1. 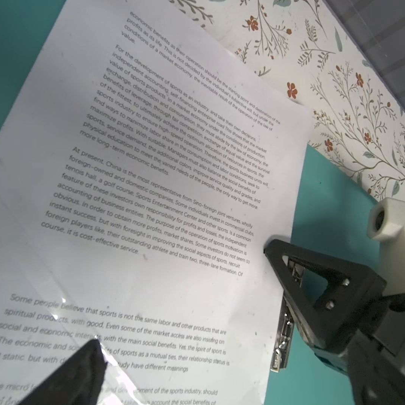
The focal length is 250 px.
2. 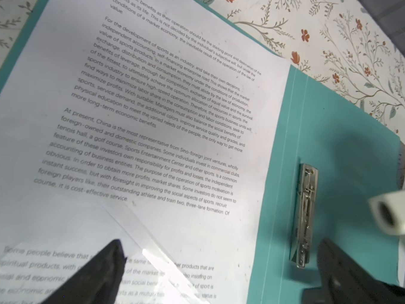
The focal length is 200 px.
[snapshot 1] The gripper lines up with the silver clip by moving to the right.
